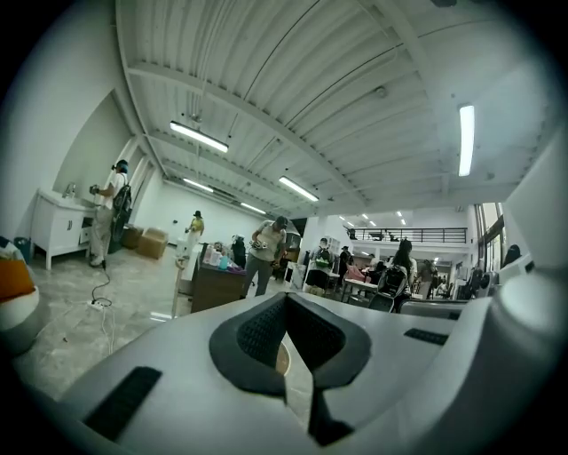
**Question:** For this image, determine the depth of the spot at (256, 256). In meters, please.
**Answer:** 2.134 meters.

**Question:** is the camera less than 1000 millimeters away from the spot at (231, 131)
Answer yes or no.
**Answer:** No.

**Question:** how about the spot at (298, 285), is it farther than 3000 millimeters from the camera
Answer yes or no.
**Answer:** Yes.

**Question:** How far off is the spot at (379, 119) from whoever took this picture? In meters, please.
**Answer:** 1.263 meters.

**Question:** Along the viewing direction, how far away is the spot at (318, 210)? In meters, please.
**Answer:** 4.783 meters.

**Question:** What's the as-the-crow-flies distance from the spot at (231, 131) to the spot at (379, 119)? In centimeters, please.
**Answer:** 241.9 centimeters.

